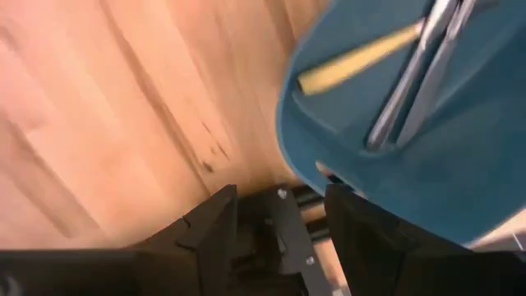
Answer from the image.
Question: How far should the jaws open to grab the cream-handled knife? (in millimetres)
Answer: 20 mm.

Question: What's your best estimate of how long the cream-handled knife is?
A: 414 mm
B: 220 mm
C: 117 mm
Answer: C

